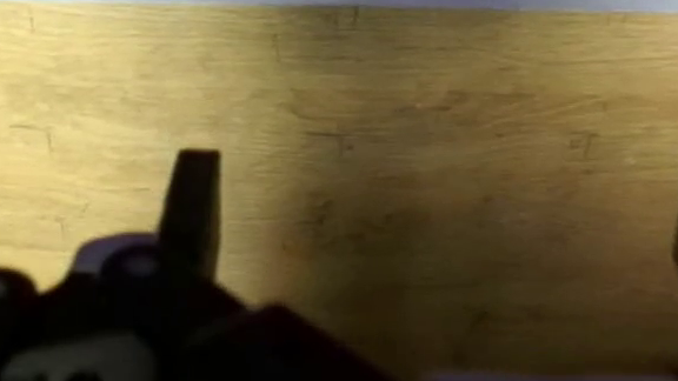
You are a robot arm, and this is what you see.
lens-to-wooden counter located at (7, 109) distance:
41.2 centimetres
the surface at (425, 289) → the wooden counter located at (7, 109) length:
24.7 centimetres
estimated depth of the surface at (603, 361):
54.0 centimetres
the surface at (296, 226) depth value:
46.6 centimetres
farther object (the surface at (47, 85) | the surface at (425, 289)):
the surface at (425, 289)
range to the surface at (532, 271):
49.5 centimetres
